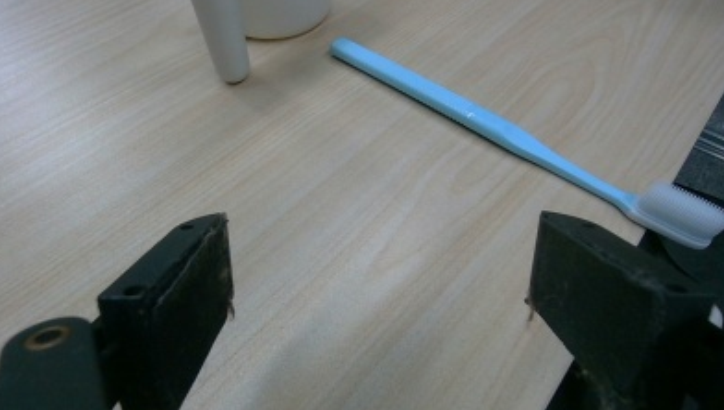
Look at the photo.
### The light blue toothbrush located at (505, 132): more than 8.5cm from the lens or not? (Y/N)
Y.

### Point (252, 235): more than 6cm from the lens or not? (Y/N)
Y.

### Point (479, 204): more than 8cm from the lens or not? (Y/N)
Y.

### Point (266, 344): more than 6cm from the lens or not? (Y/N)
Y.

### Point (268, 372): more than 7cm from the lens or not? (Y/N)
Y.

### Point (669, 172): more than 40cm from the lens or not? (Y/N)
N.

